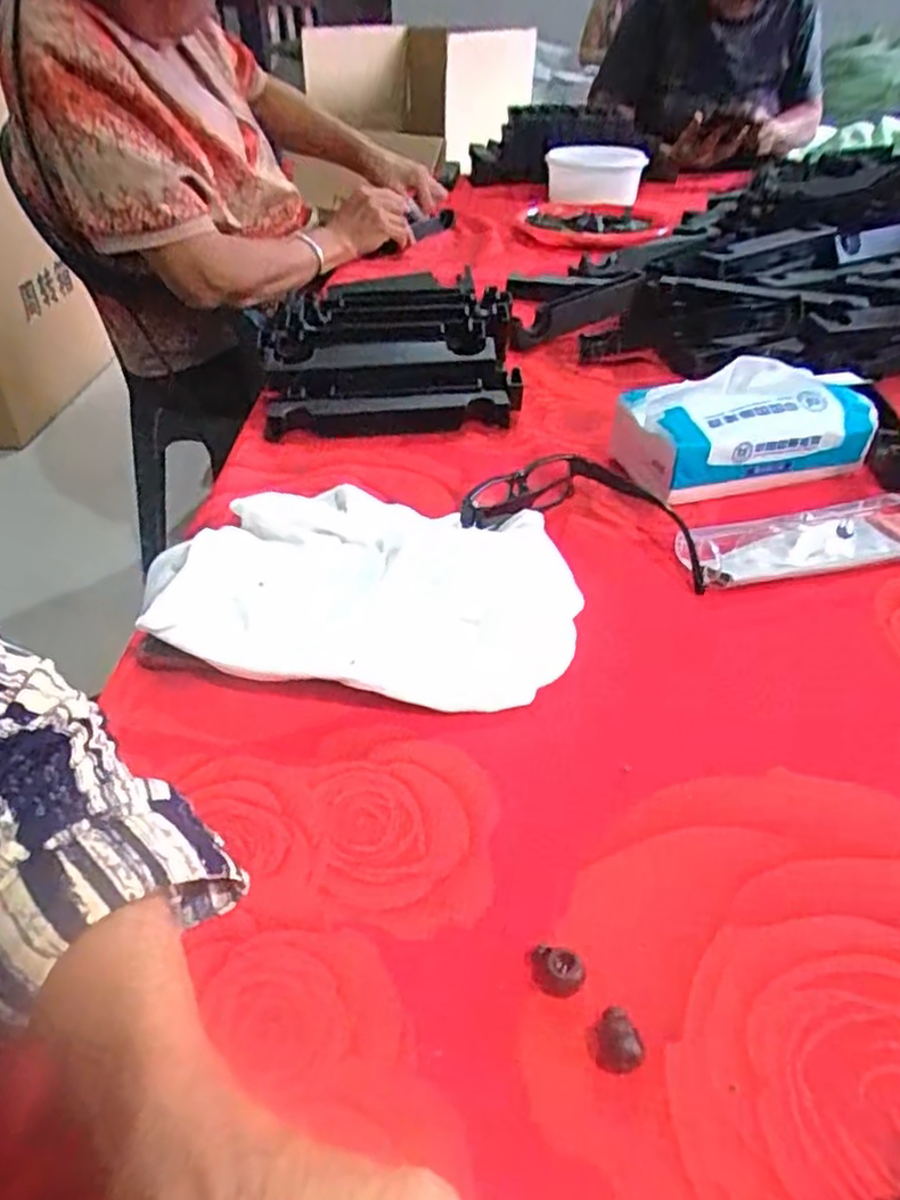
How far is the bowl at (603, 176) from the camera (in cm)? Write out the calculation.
Edge pixels: (545, 161), (648, 164)
True size: about 16.0 cm
Size in pixels = sqrt((648 - 545)^2 + (164 - 161)^2) = 103 px
Focal length: about 760 px
Distance from the camera = focal length * true size / size in pixels = 760 * 16.0 / 103 = 118.1 cm
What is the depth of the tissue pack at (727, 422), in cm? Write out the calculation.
Edge pixels: (609, 451), (874, 402)
True size: about 19.2 cm
Size in pixels = sqrt((874 - 609)^2 + (451 - 402)^2) = 269 px
Distance from the camera = focal length * true size / size in pixels = 760 * 19.2 / 269 = 54.2 cm
